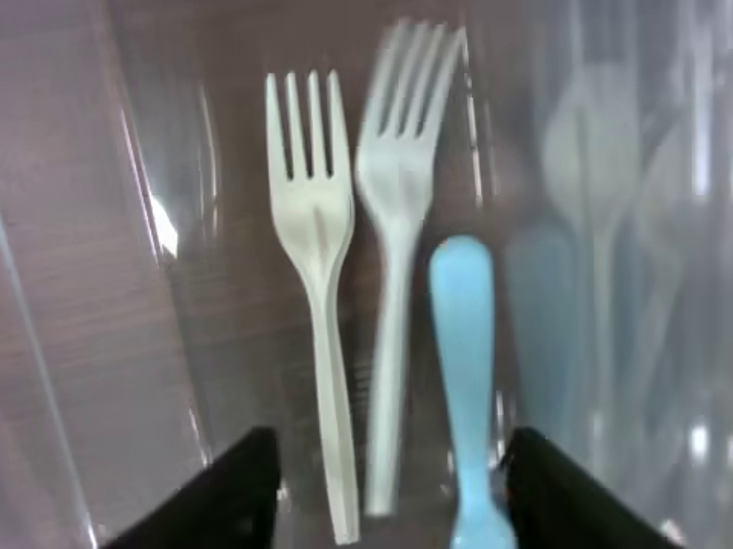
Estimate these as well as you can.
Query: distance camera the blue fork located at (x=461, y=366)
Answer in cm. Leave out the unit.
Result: 17.9
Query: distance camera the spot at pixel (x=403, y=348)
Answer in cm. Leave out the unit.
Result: 18.2
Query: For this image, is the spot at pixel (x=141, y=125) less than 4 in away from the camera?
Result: no
